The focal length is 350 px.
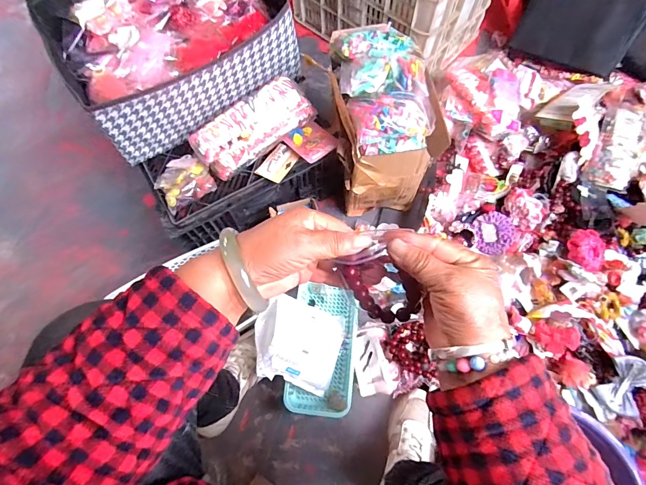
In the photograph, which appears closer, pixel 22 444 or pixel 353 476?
pixel 22 444

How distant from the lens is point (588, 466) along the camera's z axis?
222 mm

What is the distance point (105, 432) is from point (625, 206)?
3.197 ft

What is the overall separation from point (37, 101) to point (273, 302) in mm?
990

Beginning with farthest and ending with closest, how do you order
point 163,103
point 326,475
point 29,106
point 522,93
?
point 29,106, point 522,93, point 326,475, point 163,103

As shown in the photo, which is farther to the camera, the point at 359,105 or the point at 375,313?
the point at 359,105

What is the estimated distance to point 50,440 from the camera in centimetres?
22.7

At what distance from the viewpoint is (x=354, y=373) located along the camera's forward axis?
70.8 centimetres

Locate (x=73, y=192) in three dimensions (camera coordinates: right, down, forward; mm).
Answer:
(-657, -131, 930)

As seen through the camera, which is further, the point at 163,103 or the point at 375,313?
the point at 163,103

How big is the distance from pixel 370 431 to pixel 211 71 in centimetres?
72.8

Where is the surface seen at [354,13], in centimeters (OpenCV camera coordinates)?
(8.4, -61.8, 95.4)

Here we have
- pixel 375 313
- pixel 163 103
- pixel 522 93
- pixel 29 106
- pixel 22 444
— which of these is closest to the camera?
pixel 22 444

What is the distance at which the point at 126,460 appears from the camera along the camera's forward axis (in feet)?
0.81

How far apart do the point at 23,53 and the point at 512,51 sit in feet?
5.02

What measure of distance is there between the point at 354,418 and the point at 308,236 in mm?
564

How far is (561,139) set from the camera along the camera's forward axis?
89.0cm

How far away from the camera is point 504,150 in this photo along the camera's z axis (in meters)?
0.90

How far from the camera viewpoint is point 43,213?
0.91 meters

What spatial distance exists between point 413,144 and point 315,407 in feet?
1.80

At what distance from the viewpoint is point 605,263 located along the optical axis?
764 mm

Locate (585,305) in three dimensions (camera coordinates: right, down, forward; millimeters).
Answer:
(560, 133, 755)

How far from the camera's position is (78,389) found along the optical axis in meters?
0.24
